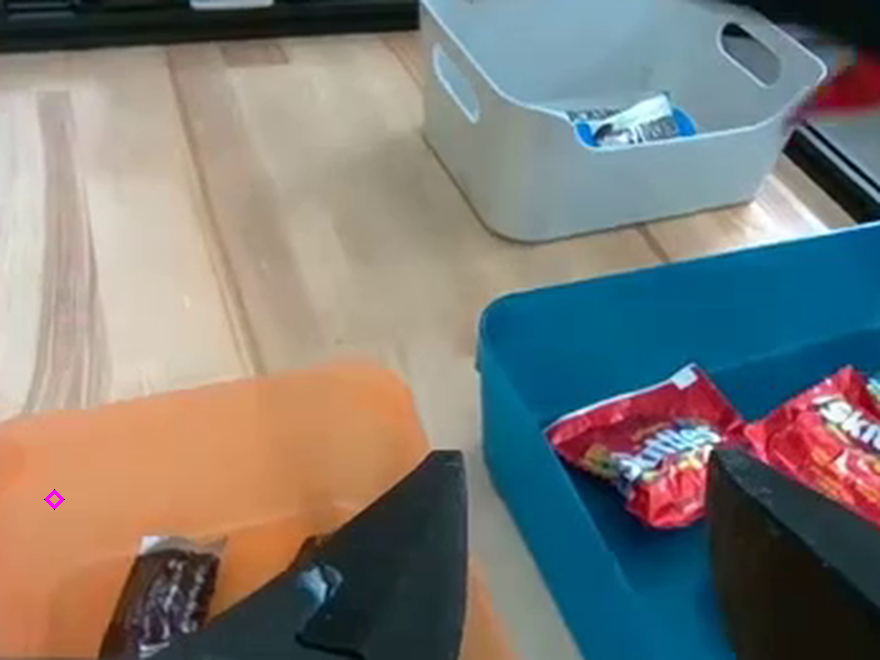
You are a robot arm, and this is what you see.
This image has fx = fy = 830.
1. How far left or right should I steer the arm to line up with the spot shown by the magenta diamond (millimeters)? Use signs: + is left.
155
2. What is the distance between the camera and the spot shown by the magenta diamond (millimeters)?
246
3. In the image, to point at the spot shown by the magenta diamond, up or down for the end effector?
down
